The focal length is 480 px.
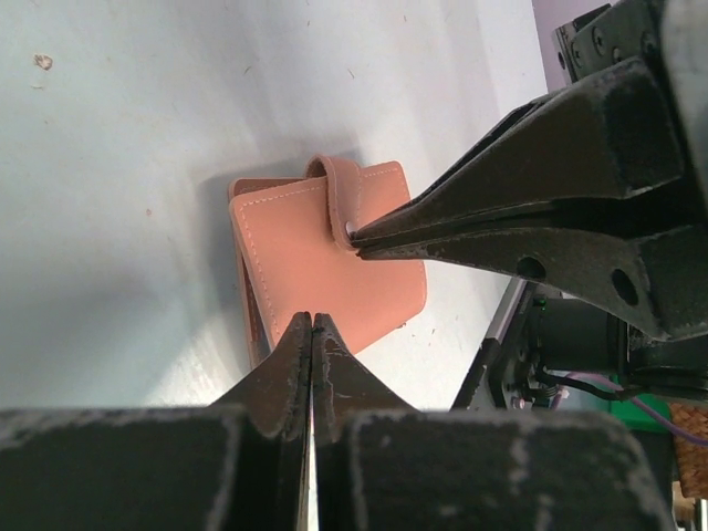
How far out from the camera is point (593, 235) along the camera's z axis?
100 millimetres

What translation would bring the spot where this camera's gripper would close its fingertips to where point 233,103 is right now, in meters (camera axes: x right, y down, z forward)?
(-0.030, -0.077, 0.020)

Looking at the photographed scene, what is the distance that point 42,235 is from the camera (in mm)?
114

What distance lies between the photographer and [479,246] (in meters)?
0.139

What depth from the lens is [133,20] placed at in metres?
0.137

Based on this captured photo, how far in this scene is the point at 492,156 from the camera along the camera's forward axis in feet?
0.398

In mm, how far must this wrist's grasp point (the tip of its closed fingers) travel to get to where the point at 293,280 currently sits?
23

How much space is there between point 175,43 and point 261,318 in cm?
9.6

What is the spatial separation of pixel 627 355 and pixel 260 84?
0.339 metres

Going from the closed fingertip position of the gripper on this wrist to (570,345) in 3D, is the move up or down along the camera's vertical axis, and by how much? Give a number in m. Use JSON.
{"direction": "down", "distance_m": 0.047}

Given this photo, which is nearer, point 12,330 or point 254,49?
point 12,330

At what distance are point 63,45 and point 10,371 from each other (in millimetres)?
85

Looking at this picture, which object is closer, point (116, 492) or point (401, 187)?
point (116, 492)

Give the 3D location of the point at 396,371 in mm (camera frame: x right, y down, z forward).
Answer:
(22, 56, 255)

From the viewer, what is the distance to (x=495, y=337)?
37.5 centimetres

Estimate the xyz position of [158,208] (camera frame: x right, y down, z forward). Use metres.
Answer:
(-0.060, -0.018, 0.142)

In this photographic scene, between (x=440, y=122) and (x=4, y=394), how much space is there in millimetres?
277

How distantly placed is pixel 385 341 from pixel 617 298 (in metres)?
0.154

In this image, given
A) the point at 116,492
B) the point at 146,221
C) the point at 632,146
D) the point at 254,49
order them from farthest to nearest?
the point at 254,49
the point at 146,221
the point at 632,146
the point at 116,492

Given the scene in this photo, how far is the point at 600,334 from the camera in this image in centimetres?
38.7

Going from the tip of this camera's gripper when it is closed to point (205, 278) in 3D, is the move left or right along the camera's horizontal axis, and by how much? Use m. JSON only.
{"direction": "left", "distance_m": 0.037}

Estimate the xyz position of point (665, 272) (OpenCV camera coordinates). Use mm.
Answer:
(55, 1, 87)

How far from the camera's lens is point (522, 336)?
0.397 meters

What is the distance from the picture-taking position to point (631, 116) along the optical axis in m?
0.082

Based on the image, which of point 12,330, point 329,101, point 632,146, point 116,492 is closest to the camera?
point 116,492

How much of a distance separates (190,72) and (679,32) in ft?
0.435

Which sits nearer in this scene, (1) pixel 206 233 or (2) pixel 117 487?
(2) pixel 117 487
